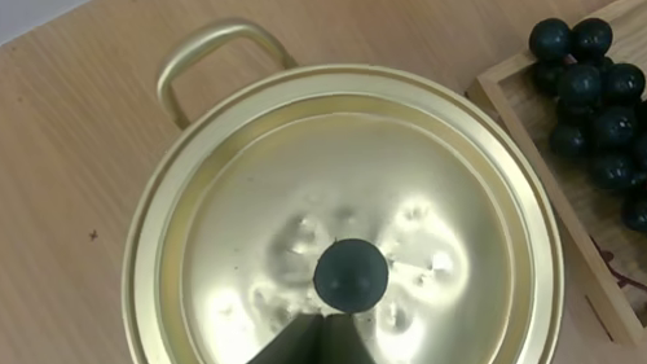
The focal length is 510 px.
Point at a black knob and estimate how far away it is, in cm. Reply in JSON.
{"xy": [351, 273], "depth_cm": 16.9}
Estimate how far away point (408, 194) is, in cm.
20.2
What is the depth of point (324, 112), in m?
0.21
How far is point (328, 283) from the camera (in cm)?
17.0
